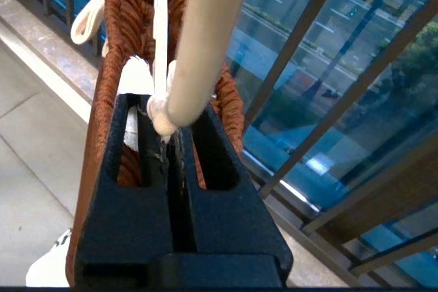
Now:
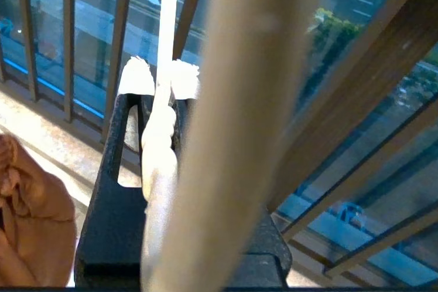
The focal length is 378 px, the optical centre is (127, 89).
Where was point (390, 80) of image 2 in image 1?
out of view
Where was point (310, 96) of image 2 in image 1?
[426, 129]
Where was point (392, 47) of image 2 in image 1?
out of view
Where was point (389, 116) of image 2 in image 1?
out of view
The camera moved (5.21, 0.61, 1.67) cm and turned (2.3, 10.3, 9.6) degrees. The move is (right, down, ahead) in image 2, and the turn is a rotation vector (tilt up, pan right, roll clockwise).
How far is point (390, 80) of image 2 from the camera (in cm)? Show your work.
In image 1: out of view, so can't triangulate
Depth ≈ 55.7 cm
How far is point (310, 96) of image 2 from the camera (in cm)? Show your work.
In image 1: (426, 129)
Lens distortion: too large to triangulate
Depth ≈ 65.2 cm
